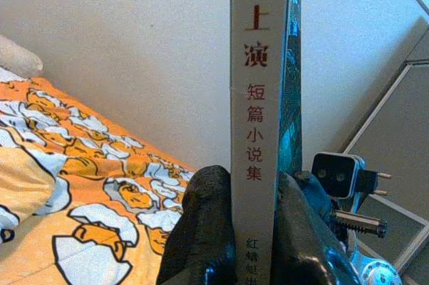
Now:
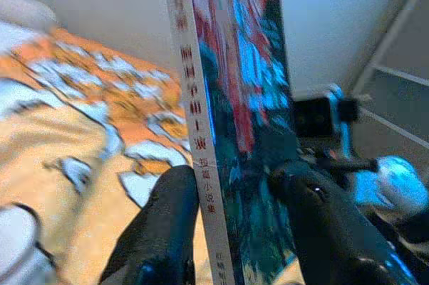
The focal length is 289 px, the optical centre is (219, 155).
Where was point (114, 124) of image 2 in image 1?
[67, 179]
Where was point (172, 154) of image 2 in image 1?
[125, 225]
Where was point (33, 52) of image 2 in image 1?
[6, 93]
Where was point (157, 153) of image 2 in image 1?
[107, 220]
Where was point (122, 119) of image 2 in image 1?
[78, 176]
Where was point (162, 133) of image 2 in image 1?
[118, 200]
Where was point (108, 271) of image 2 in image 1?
on the gripper
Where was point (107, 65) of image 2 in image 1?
[80, 121]
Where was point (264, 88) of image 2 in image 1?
moved
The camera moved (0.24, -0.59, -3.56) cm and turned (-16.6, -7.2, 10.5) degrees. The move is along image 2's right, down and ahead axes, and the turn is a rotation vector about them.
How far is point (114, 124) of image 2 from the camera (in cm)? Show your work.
In image 1: (67, 179)
Lens distortion: small
With the camera's turn undone = (67, 179) rotated by (16.6, 7.2, -10.5) degrees = (109, 119)
Parallax in x = 109 − 114 = -5 px, too small to triangulate
Depth by eye ≈ 70.1 cm
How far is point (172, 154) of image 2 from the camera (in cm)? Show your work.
In image 1: (125, 225)
Lens distortion: small
With the camera's turn undone = (125, 225) rotated by (16.6, 7.2, -10.5) degrees = (172, 151)
Parallax in y = 151 − 154 = -3 px, too small to triangulate
Depth by eye ≈ 69.0 cm
